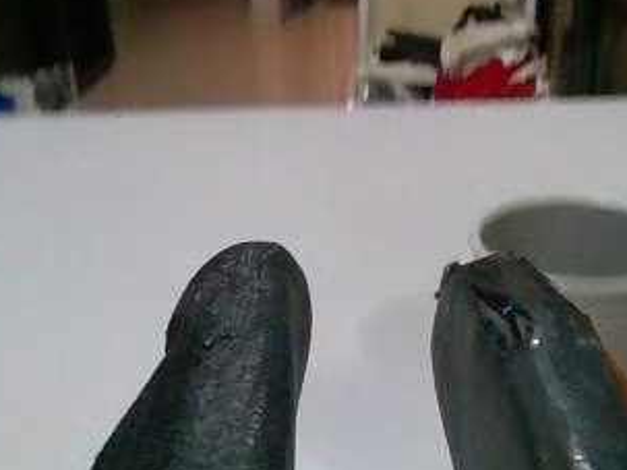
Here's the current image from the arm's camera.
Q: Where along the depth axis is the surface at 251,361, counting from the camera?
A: roughly 71mm
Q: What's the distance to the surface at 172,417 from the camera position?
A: roughly 67mm
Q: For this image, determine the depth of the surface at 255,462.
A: roughly 62mm
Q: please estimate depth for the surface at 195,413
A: roughly 66mm
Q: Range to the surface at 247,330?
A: roughly 75mm
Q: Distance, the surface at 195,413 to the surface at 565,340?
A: roughly 32mm
